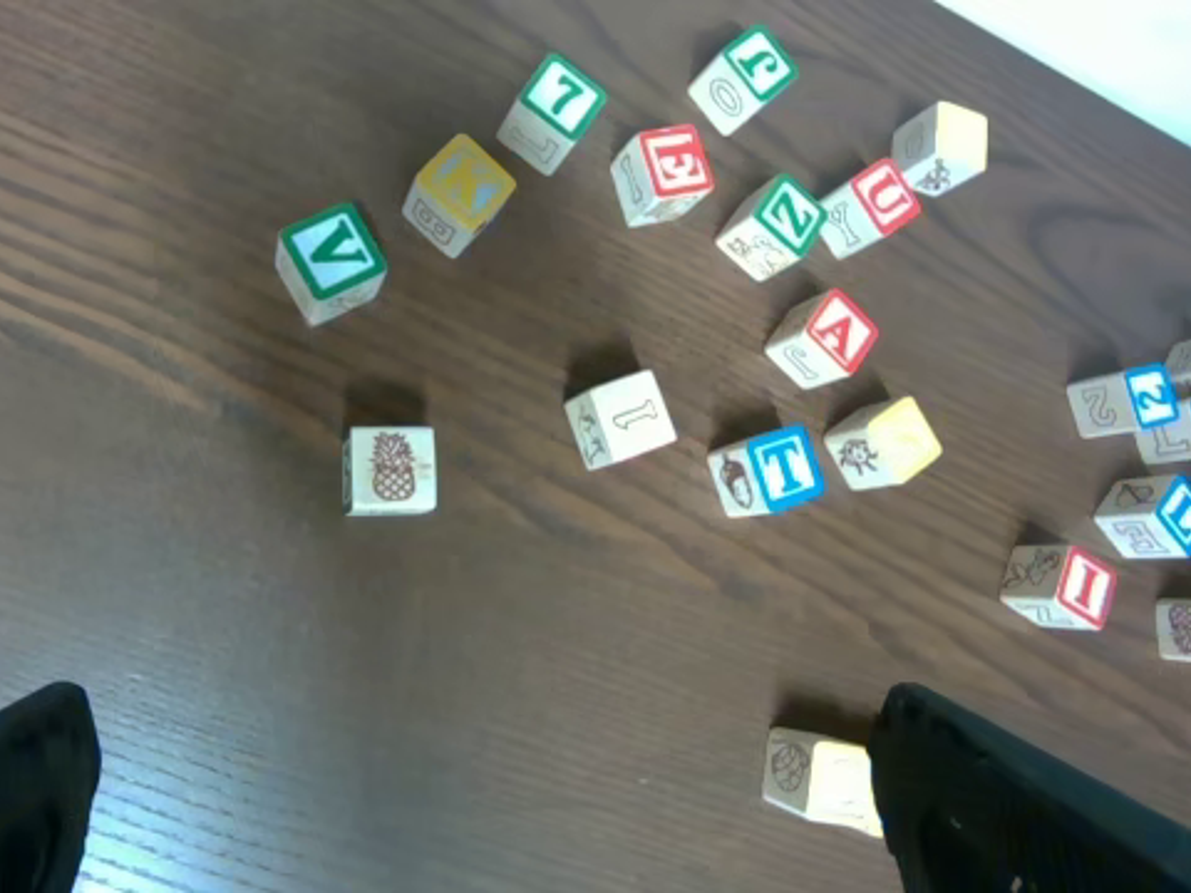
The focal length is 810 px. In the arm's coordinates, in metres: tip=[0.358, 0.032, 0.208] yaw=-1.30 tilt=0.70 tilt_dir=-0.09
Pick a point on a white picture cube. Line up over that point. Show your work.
White picture cube: pixel (624, 425)
Going straight down, the gripper lands at: (303, 641)
Offset right in the image: about 0.116 m
Offset up in the image: about 0.084 m
Image right, in the arm's axes = (cos(yaw), sin(yaw)) = (cos(-1.30), sin(-1.30)) = (0.267, -0.964)
Image up, in the arm's axes = (-sin(yaw), cos(yaw)) = (0.964, 0.267)
Move = offset right * image right + offset up * image up = 0.116 * (0.267, -0.964) + 0.084 * (0.964, 0.267) = (0.112, -0.089) m
New position = tip + move = (0.358, 0.032) + (0.112, -0.089) = (0.470, -0.057) m
Distance to move = sqrt(0.112^2 + (-0.089)^2) = 0.143 m
Lined up already (within 0.02 m)? 0.143 >= 0.02, so no
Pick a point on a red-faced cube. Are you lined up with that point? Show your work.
Red-faced cube: pixel (661, 172)
Going straight down, the gripper lands at: (303, 641)
Offset right in the image: about 0.135 m
Offset up in the image: about 0.193 m
Image right, in the arm's axes = (cos(yaw), sin(yaw)) = (cos(-1.30), sin(-1.30)) = (0.267, -0.964)
Image up, in the arm's axes = (-sin(yaw), cos(yaw)) = (0.964, 0.267)
Move = offset right * image right + offset up * image up = 0.135 * (0.267, -0.964) + 0.193 * (0.964, 0.267) = (0.222, -0.079) m
New position = tip + move = (0.358, 0.032) + (0.222, -0.079) = (0.580, -0.047) m
Distance to move = sqrt(0.222^2 + (-0.079)^2) = 0.236 m
Lined up (within 0.02 m)? 0.236 >= 0.02, so no
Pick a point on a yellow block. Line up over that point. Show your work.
Yellow block: pixel (462, 177)
Going straight down, the gripper lands at: (303, 641)
Offset right in the image: about 0.049 m
Offset up in the image: about 0.176 m
Image right, in the arm's axes = (cos(yaw), sin(yaw)) = (cos(-1.30), sin(-1.30)) = (0.267, -0.964)
Image up, in the arm's axes = (-sin(yaw), cos(yaw)) = (0.964, 0.267)
Move = offset right * image right + offset up * image up = 0.049 * (0.267, -0.964) + 0.176 * (0.964, 0.267) = (0.183, 0.000) m
New position = tip + move = (0.358, 0.032) + (0.183, 0.000) = (0.541, 0.032) m
Distance to move = sqrt(0.183^2 + 0.000^2) = 0.183 m
Lined up already (within 0.02 m)? 0.183 >= 0.02, so no
